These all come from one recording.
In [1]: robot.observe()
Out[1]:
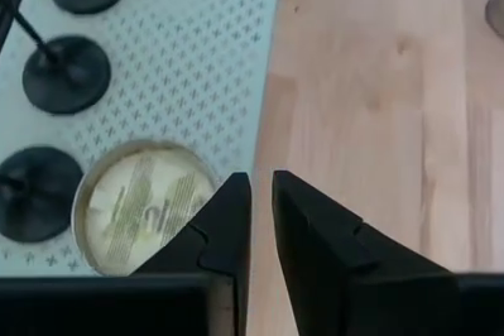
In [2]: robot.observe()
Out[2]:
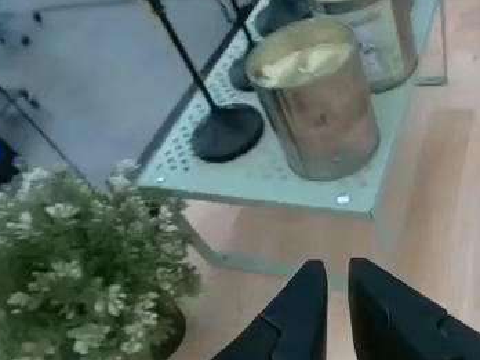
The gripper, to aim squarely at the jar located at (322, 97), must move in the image up.
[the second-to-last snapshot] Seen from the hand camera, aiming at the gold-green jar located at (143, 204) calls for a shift down.
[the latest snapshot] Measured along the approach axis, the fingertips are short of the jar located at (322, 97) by 7 in.
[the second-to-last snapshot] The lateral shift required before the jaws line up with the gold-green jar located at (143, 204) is 2 in to the left.
